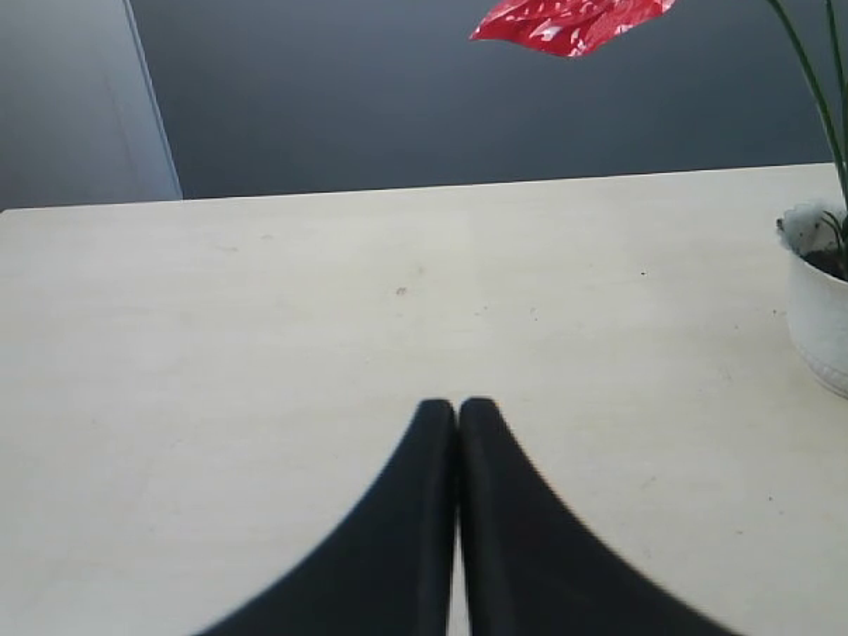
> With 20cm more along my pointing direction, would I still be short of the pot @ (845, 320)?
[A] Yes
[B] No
A
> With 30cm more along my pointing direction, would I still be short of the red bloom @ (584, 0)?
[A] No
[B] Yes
A
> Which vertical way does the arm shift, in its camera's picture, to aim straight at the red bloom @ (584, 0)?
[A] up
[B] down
A
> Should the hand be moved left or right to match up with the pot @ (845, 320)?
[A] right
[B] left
A
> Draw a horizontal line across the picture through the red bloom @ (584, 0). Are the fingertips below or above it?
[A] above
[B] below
B
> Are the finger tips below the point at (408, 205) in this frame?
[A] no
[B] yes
B
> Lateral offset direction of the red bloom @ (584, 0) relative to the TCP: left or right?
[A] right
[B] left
A
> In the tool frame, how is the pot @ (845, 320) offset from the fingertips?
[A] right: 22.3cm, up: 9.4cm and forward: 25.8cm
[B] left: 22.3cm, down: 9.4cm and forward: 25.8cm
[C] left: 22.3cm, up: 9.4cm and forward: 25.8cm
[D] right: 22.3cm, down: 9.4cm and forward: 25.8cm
D
